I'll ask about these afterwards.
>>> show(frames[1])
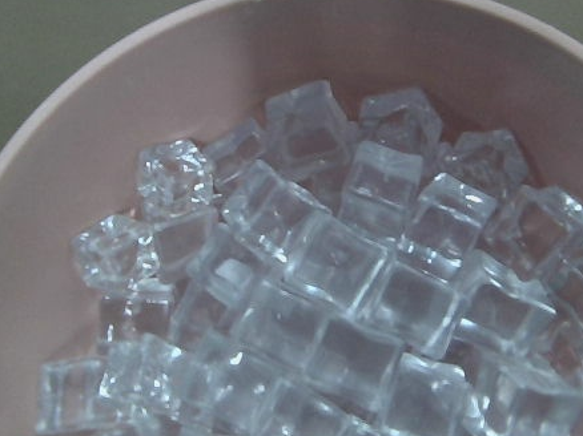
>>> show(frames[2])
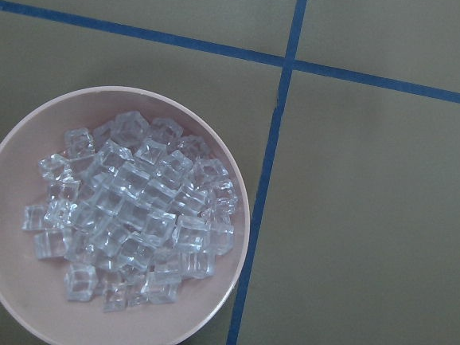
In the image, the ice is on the left.
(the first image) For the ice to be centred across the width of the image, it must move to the left.
